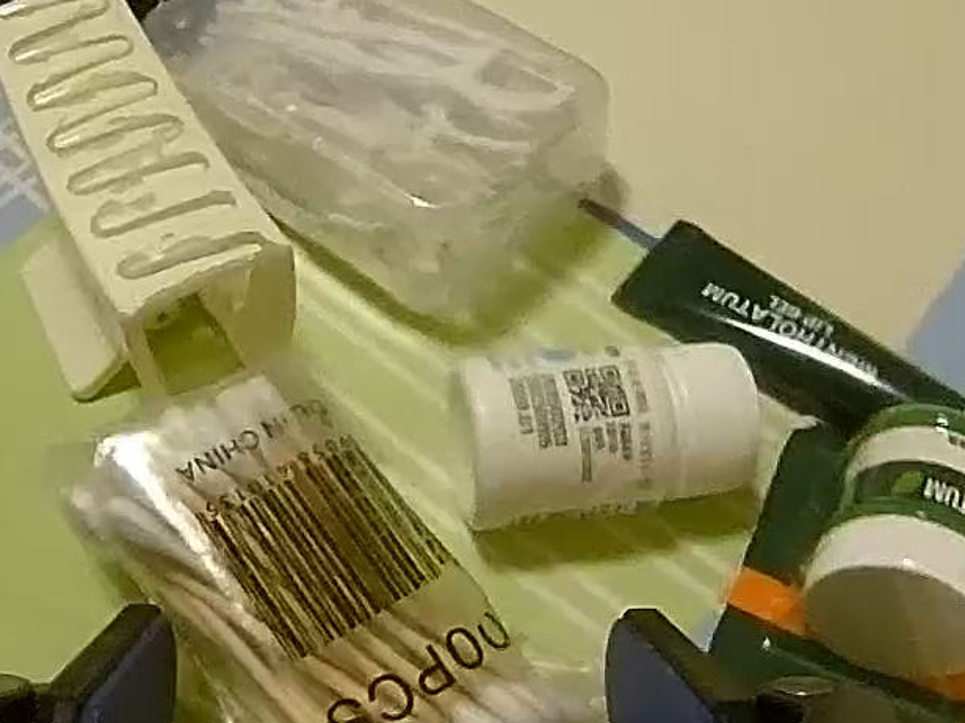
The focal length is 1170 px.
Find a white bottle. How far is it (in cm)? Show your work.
Location: (605, 437)
Opposite edges: (606, 353), (619, 512)
Apparent size = √((619 − 606)² + (512 − 353)²) = 160 px
Actual size ≈ 2.5 cm
Distance = focal length × actual size ÷ apparent size = 1170 × 2.5 ÷ 160 = 18.3 cm
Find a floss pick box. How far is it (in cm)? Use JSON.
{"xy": [393, 116], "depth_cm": 22.3}
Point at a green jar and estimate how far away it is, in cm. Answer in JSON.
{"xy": [918, 539], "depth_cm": 16.2}
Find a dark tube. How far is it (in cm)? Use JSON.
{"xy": [785, 335], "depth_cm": 21.0}
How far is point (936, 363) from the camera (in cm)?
21.6
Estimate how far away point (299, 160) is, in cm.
22.5
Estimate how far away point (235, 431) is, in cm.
16.6
